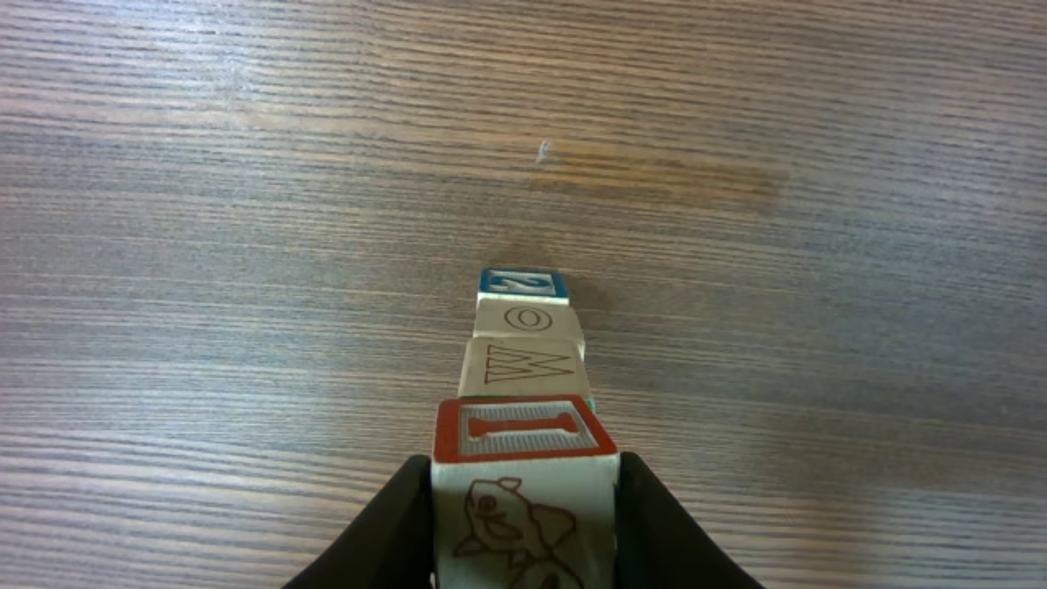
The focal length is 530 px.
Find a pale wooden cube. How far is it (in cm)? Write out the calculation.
Pixel: (525, 452)
Opposite edges: (432, 492), (612, 492)
Size in pixels = 612 − 432 = 180 px
Real size ≈ 2.8 cm
Depth = focal length × real size ÷ size in pixels = 530 × 2.8 ÷ 180 = 8.2 cm
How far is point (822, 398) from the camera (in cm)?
21.7
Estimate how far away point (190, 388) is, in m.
0.21
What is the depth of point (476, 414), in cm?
9.9
